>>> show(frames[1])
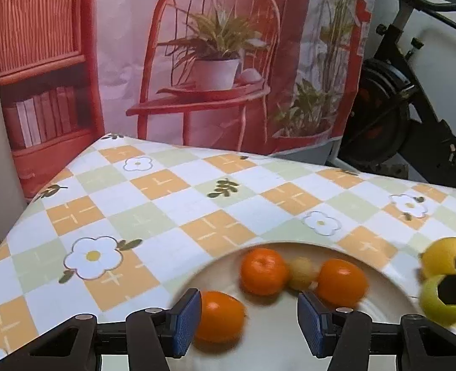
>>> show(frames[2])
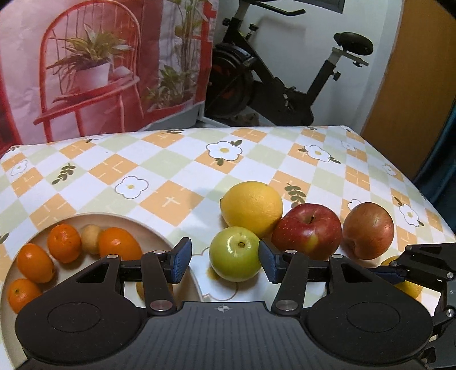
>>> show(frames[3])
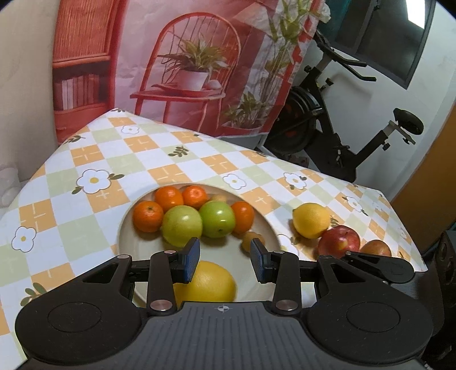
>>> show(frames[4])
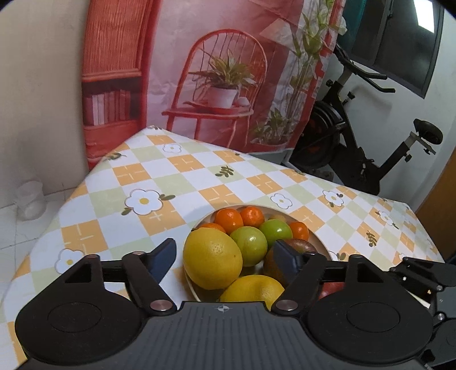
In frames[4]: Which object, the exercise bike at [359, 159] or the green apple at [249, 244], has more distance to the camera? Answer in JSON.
{"result": "exercise bike"}
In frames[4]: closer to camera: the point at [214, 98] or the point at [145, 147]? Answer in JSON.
{"result": "point at [145, 147]"}
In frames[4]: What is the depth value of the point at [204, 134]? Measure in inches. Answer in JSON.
{"result_in": 34.3}
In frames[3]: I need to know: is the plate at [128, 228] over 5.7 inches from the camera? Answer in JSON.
{"result": true}
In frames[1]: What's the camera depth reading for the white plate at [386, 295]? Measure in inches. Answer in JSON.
{"result_in": 8.9}
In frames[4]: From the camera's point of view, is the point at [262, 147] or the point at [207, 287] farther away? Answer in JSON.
{"result": "point at [262, 147]"}
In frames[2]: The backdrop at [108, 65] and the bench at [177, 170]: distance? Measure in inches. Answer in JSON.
{"result_in": 24.2}
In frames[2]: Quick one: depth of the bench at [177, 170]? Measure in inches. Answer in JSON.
{"result_in": 11.2}
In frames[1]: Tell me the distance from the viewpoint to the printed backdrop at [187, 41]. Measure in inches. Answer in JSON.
{"result_in": 27.5}
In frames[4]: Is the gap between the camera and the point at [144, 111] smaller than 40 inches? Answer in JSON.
{"result": true}
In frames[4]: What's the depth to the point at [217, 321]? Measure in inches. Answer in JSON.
{"result_in": 2.1}
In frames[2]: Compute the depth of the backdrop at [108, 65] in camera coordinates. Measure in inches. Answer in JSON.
{"result_in": 22.7}
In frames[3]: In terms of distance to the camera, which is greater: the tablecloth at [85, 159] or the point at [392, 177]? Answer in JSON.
{"result": "point at [392, 177]"}
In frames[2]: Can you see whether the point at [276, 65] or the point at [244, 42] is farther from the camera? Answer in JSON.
{"result": "point at [276, 65]"}
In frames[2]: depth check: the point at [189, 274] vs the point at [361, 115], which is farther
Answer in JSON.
{"result": "point at [361, 115]"}
